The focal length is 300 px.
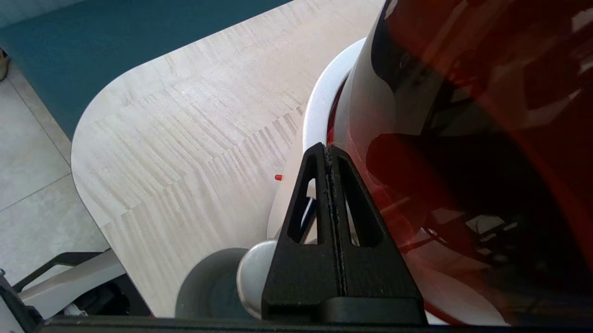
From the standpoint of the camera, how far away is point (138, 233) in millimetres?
340

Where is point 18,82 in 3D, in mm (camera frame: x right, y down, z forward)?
(-1152, -355, 1220)

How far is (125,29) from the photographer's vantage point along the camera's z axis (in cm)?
84.0

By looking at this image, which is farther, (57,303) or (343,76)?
(57,303)

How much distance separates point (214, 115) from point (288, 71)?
0.467 feet

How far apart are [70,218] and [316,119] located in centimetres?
120.7

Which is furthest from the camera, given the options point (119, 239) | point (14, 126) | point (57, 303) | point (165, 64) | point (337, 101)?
point (14, 126)

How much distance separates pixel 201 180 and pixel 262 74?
7.64 inches

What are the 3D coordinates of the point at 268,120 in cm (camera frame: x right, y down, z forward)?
(-4.1, -6.9, 42.9)

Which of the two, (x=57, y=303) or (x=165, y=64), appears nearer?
(x=165, y=64)

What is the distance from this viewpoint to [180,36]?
86.5 cm

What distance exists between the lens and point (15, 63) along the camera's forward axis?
0.741 metres

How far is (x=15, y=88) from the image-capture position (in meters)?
1.207

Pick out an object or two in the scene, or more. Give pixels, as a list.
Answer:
- tap knob [252, 277]

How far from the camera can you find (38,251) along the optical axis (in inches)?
38.39

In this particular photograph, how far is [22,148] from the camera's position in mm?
1111

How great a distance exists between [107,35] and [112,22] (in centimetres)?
5.2

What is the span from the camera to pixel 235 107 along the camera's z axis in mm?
429
